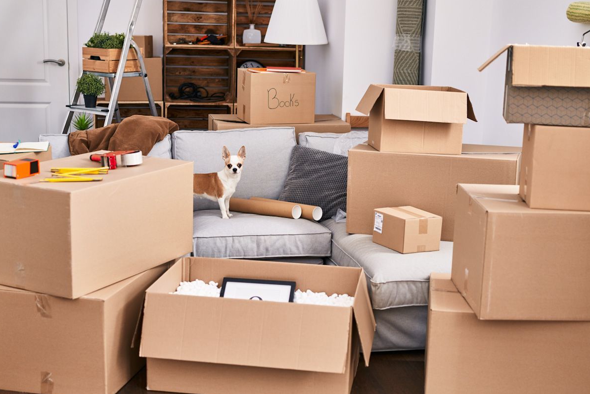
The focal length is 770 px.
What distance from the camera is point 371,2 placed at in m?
4.85

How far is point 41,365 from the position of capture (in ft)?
8.69

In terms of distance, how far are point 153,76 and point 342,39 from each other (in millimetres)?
1537

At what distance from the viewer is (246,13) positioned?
19.6 ft

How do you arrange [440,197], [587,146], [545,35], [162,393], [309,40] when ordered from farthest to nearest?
[309,40] → [545,35] → [440,197] → [162,393] → [587,146]

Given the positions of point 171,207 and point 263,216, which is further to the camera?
point 263,216

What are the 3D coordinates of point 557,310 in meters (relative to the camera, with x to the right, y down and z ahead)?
(0.82, 0.35, 2.36)

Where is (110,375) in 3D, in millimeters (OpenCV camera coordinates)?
(-625, 605, 2607)

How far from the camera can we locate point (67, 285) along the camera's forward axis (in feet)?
8.07

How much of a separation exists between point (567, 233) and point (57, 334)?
170cm

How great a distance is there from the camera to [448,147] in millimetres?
3246

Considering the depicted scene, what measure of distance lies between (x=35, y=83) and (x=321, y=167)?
293cm

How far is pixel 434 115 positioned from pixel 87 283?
1534 millimetres

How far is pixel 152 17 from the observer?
232 inches

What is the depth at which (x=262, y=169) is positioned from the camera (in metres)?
3.87

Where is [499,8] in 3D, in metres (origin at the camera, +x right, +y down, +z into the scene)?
(1.18, -1.09, 4.39)

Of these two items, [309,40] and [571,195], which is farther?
[309,40]

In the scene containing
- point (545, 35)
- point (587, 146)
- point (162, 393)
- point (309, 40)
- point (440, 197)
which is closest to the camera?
point (587, 146)

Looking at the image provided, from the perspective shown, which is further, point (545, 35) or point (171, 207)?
point (545, 35)

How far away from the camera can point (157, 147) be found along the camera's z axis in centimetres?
373

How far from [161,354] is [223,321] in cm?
24

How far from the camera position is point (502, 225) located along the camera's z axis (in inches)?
90.3

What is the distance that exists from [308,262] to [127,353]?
1.03 metres
